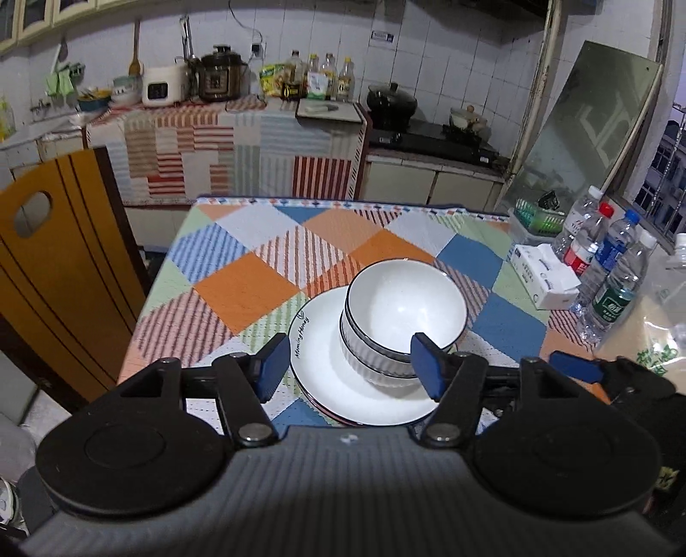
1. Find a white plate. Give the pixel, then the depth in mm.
(322,364), 361 mm
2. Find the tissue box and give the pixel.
(545,274)
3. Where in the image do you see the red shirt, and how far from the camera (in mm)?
No red shirt in view.
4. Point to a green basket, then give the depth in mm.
(536,214), 600 mm
